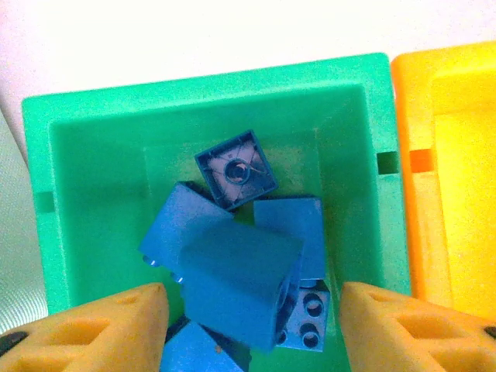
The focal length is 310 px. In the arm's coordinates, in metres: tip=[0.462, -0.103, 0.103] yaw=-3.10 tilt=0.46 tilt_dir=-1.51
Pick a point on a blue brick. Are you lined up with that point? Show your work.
Blue brick: at (235, 168)
Where the gripper would land: (253, 297)
Error right in the image ≈ -0.009 m
Error up in the image ≈ 0.044 m
Image right, in the arm's axes = (cos(yaw), sin(yaw)) = (cos(-3.10), sin(-3.10)) = (-0.999, -0.042)
Image up, in the arm's axes = (-sin(yaw), cos(yaw)) = (0.042, -0.999)
Move = error right × image right + error up × image up = -0.009 × (-0.999, -0.042) + 0.044 × (0.042, -0.999) = (0.011, -0.044) m
Target = tip + move = (0.462, -0.103) + (0.011, -0.044) = (0.473, -0.147) m
Length of the move = √(0.011² + (-0.044)²) = 0.045 m
Lined up (within 0.02 m)? 0.045 ≥ 0.02, so no
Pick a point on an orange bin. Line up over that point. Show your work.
Orange bin: at (445, 87)
Where the gripper would land: (253, 297)
Error right in the image ≈ 0.068 m
Error up in the image ≈ 0.068 m
Image right, in the arm's axes = (cos(yaw), sin(yaw)) = (cos(-3.10), sin(-3.10)) = (-0.999, -0.042)
Image up, in the arm's axes = (-sin(yaw), cos(yaw)) = (0.042, -0.999)
Move = error right × image right + error up × image up = 0.068 × (-0.999, -0.042) + 0.068 × (0.042, -0.999) = (-0.065, -0.071) m
Target = tip + move = (0.462, -0.103) + (-0.065, -0.071) = (0.397, -0.174) m
Length of the move = √((-0.065)² + (-0.071)²) = 0.096 m
Lined up before the move (within 0.02 m)? 0.096 ≥ 0.02, so no
